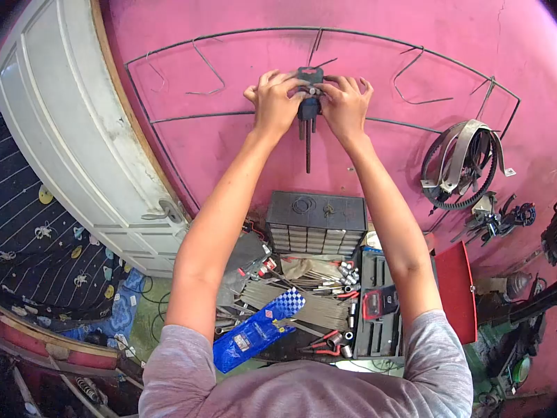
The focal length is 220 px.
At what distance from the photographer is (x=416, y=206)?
0.69m

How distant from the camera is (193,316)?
0.741 feet

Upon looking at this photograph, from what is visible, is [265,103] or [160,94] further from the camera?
[160,94]

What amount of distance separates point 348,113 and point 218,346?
697mm

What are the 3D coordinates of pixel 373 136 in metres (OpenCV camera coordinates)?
(0.252, -0.194, 0.509)

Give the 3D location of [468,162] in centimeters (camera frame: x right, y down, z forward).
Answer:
(44.7, -11.0, 34.8)

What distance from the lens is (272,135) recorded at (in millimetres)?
342

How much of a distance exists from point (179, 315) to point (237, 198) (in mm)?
187

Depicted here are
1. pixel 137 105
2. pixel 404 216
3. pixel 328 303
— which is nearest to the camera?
pixel 404 216

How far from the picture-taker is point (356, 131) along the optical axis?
35.4 centimetres

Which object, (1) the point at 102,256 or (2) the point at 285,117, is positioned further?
(1) the point at 102,256

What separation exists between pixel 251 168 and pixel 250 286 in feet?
1.56

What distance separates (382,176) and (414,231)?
10.6 centimetres

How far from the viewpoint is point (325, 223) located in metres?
0.61

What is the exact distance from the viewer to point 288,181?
0.69 meters

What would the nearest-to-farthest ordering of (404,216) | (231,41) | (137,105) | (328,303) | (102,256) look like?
(404,216) < (231,41) < (137,105) < (328,303) < (102,256)

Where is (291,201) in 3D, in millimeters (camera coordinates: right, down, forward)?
(38, -21, 646)

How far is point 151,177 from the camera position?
61.7 centimetres

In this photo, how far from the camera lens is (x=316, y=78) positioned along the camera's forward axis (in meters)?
0.37

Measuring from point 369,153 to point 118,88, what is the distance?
0.59m

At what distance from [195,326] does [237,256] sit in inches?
19.30

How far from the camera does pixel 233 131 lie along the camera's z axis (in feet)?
1.83

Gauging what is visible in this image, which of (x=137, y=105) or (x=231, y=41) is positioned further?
(x=137, y=105)
